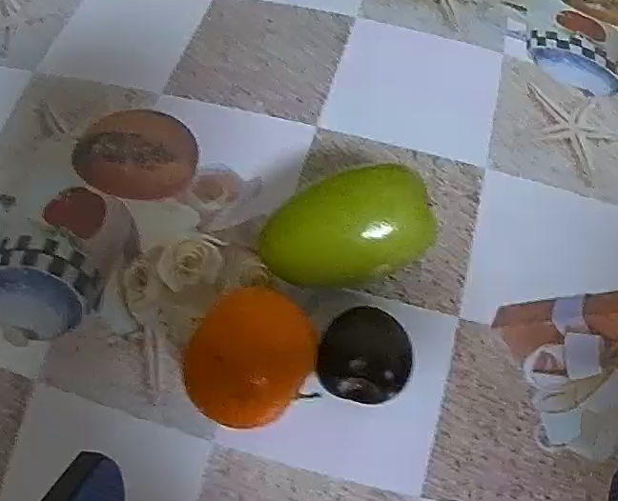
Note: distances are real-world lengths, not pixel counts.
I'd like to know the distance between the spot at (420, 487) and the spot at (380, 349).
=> approx 4.6 cm
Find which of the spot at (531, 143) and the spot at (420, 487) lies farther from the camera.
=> The spot at (531, 143) is farther.
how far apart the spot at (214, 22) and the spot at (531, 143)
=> 14.6 cm or so.
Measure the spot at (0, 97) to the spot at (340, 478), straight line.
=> Roughly 21.3 cm.
